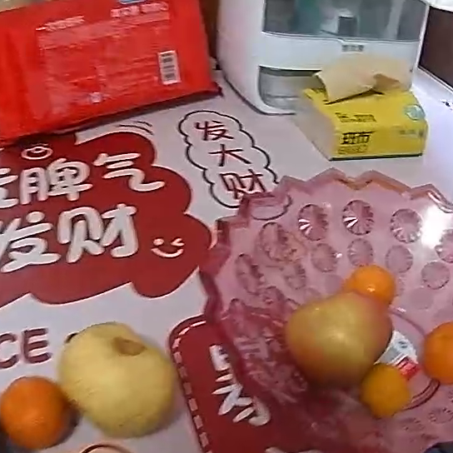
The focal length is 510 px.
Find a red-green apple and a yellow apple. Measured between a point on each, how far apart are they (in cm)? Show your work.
Red-green apple: at (337, 337), depth ~ 29.8 cm
Yellow apple: at (121, 379), depth ~ 27.6 cm
Difference in the image plane ~ 12.7 cm
Depth difference = 29.8 - 27.6 = 2.2 cm
Distance = sqrt(difference in the image plane**2 + depth difference**2) = sqrt(12.7**2 + 2.2**2) = 12.9 cm
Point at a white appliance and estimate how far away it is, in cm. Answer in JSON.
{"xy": [333, 4], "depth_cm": 51.9}
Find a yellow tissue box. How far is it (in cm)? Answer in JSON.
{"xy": [366, 125], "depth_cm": 52.2}
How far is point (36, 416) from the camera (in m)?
0.284
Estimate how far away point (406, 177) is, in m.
0.536
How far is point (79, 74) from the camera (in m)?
0.527
